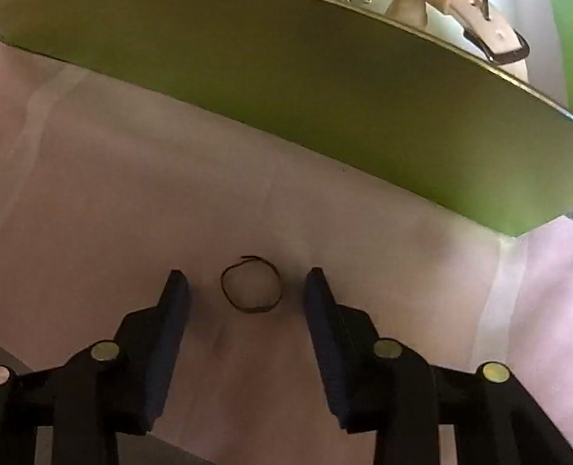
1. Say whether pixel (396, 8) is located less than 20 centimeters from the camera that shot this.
yep
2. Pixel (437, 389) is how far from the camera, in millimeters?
69 millimeters
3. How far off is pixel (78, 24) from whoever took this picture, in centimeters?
11.0 centimeters
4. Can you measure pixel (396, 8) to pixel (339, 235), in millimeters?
89 millimeters
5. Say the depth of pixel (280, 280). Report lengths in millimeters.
127 millimeters
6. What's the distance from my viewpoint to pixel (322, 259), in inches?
5.1 inches
